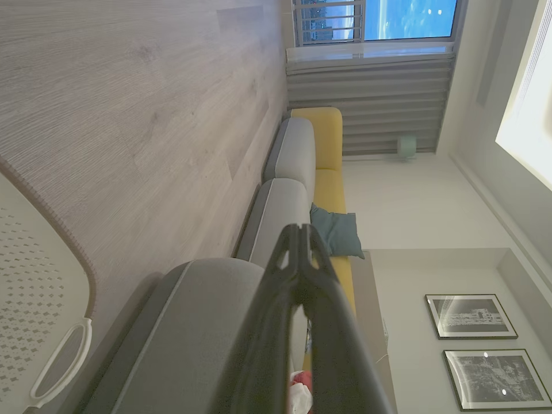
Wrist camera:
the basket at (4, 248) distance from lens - 402mm
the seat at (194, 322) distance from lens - 625mm
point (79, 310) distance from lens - 428mm
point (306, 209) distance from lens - 1883mm
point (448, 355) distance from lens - 2022mm
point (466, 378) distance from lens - 1888mm
